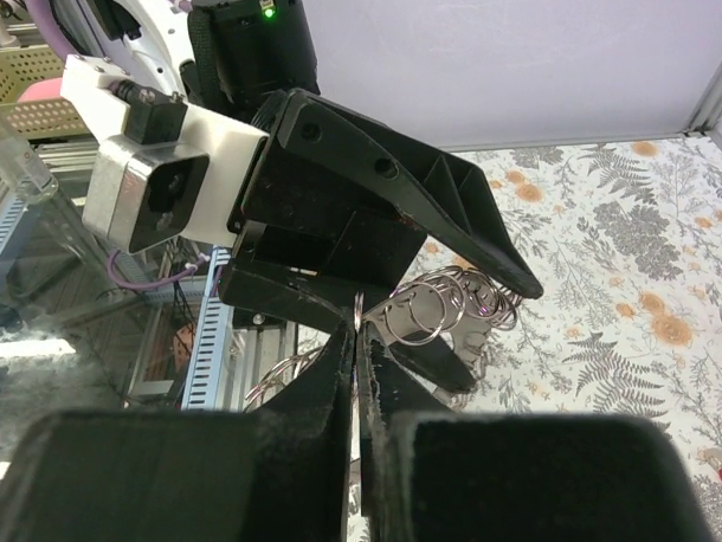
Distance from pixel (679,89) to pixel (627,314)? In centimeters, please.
47.7 centimeters
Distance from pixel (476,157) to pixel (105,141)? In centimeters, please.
70.3 centimeters
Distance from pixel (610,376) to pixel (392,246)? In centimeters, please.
43.2 centimeters
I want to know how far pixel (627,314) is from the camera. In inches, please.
23.1 inches
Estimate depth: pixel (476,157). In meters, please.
0.789 meters
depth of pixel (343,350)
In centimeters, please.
11.4 centimeters
